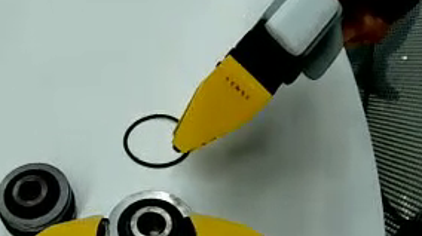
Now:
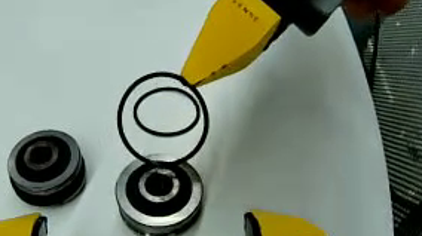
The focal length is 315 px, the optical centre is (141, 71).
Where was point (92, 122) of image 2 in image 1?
[83, 152]
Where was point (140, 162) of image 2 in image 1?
[132, 199]
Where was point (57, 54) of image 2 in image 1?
[46, 78]
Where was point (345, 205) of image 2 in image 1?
out of view
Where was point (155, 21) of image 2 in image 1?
[146, 43]
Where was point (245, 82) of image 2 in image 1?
hidden
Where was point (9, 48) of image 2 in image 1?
out of view
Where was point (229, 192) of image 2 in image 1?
hidden
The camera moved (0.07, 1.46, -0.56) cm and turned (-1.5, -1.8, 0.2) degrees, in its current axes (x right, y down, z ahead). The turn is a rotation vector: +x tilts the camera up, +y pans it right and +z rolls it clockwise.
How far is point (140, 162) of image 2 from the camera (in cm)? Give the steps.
In image 1: (132, 199)
Lens distortion: too large to triangulate
Depth ≈ 15.7 cm
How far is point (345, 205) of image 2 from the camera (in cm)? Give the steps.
In image 1: out of view, so can't triangulate
Depth ≈ 13.9 cm
